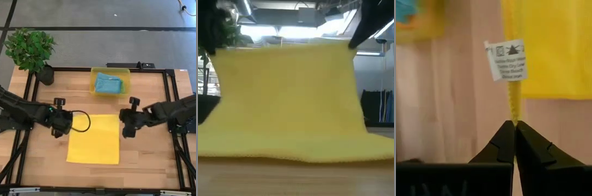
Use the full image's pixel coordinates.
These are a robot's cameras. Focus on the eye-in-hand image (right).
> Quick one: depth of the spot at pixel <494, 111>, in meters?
about 0.299 meters
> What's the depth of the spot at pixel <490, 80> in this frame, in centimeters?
about 29.6 centimeters
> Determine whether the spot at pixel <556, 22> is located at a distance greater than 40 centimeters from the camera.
no
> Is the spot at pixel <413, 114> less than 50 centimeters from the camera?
yes
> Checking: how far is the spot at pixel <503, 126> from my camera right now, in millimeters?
about 94 millimeters
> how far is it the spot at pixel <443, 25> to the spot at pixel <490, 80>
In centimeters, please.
about 14.0 centimeters
